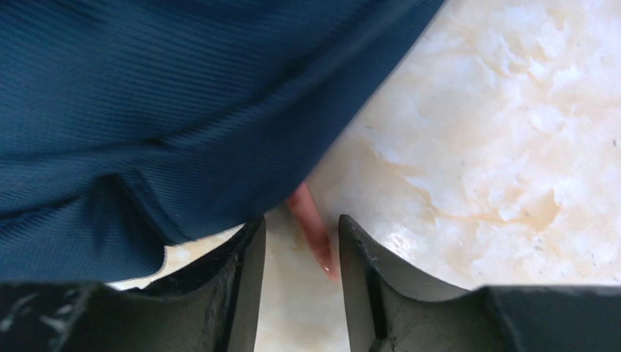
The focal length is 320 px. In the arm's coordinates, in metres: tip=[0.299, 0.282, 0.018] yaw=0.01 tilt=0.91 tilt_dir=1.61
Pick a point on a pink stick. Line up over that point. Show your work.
Pink stick: at (311, 226)
Spot straight below the gripper: (302, 221)
Error right in the picture ≈ 0.004 m
Error up in the picture ≈ -0.002 m
Picture right, in the arm's axes = (cos(yaw), sin(yaw)) = (cos(0.01), sin(0.01)) = (1.000, 0.010)
Picture up, in the arm's axes = (-sin(yaw), cos(yaw)) = (-0.010, 1.000)
Move = error right × picture right + error up × picture up = 0.004 × (1.000, 0.010) + (-0.002) × (-0.010, 1.000) = (0.004, -0.002) m
New position = tip + move = (0.299, 0.282) + (0.004, -0.002) = (0.303, 0.280) m
Length of the move = √(0.004² + (-0.002)²) = 0.004 m
Lined up before the move (within 0.02 m)? 0.004 < 0.02, so yes
